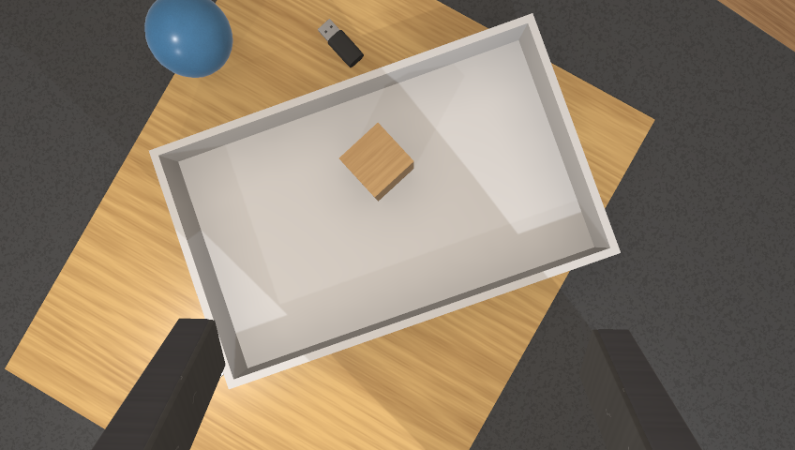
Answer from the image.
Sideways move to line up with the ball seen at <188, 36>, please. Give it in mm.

Left: 143 millimeters

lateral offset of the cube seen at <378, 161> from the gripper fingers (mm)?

Left: 19 millimeters

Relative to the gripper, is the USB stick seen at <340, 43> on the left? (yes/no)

Yes

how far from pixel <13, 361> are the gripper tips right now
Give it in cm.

Around 39.2 centimeters

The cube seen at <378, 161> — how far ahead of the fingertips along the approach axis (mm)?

Around 217 millimeters

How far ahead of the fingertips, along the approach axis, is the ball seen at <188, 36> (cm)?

Around 24.9 centimeters

